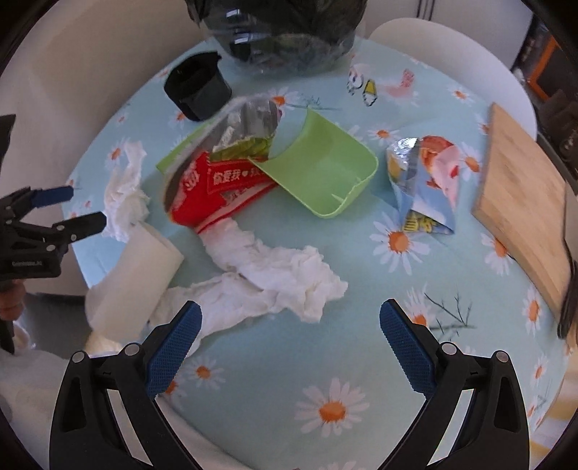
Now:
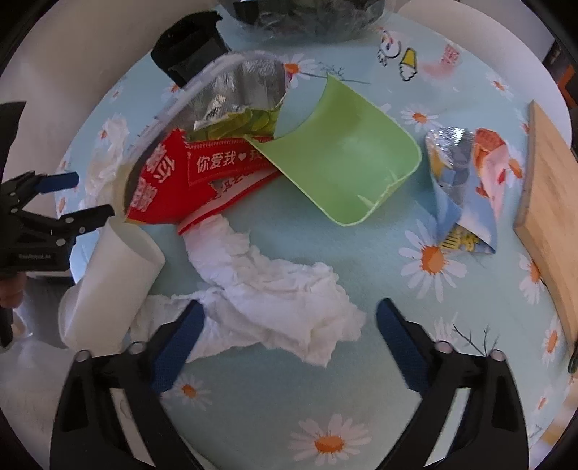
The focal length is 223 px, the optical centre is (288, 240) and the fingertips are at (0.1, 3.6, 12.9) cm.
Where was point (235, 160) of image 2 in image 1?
[240, 176]
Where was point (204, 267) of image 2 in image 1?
[219, 255]
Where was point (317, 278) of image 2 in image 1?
[307, 256]
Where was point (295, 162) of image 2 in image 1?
[286, 175]
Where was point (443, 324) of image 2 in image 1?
[415, 293]
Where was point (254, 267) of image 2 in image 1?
[259, 253]
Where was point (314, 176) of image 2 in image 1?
[300, 185]
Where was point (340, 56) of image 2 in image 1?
[317, 89]
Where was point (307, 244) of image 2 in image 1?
[299, 235]
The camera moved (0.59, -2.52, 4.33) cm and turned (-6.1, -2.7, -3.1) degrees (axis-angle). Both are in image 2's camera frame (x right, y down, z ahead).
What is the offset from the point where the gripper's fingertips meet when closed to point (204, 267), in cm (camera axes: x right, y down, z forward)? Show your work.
Match in image 1: (219, 255)
Lens distortion: small
With the camera's turn undone = (219, 255) rotated by (6.1, 2.7, 3.1) degrees = (230, 228)
Shift in y = 228 - 267 = -39 px
Pixels from centre = 228 - 240 = -12 px
Depth = (focal length * move down - pixels from centre * move ahead) / shift = (223 * (-2.52) - (-12) * 4.33) / (-39) = (-561.96 - (-51.96)) / (-39) = -510 / (-39) = 13.1 cm
Right of the camera ~ -5.2 cm
Down from the camera ~ 1.7 cm
From the fingertips = (right, down, depth) - fingertips = (-5.2, 1.7, 13.1) - (0.1, 3.6, 12.9) = (-5.3, -1.9, 0.2) cm
Between the fingers? no
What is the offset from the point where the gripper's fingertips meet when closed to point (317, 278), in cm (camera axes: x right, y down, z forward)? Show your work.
Match in image 1: (307, 256)
Lens distortion: small
With the camera's turn undone = (307, 256) rotated by (6.1, 2.7, 3.1) degrees = (317, 234)
Shift in y = 234 - 278 = -44 px
Pixels from centre = 234 - 240 = -6 px
Depth = (focal length * move down - pixels from centre * move ahead) / shift = (223 * (-2.52) - (-6) * 4.33) / (-44) = (-561.96 - (-25.98)) / (-44) = -535.98 / (-44) = 12.2 cm
Right of the camera = (x - centre x) * depth / focal length = (317 - 288) * 12.2 / 223 = 1.6 cm
Down from the camera = (y - centre y) * depth / focal length = (278 - 240) * 12.2 / 223 = 2.1 cm
From the fingertips = (right, down, depth) - fingertips = (1.6, 2.1, 12.2) - (0.1, 3.6, 12.9) = (1.5, -1.5, -0.7) cm
Between the fingers? maybe
